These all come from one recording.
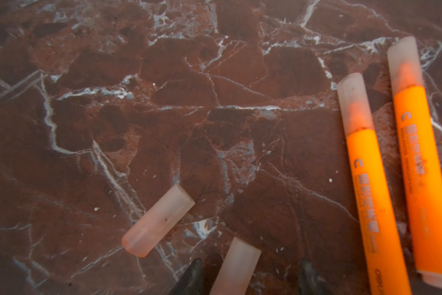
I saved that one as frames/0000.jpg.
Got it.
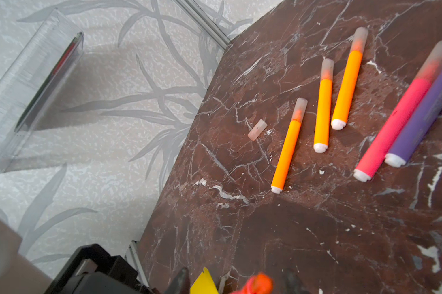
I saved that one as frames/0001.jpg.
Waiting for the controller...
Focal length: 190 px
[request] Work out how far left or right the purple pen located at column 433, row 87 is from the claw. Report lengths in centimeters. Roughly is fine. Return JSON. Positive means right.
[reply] {"right_cm": 17}
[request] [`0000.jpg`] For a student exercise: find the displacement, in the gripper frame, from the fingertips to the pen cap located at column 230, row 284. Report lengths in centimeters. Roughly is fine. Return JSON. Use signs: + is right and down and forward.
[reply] {"right_cm": -1, "down_cm": 1, "forward_cm": 0}
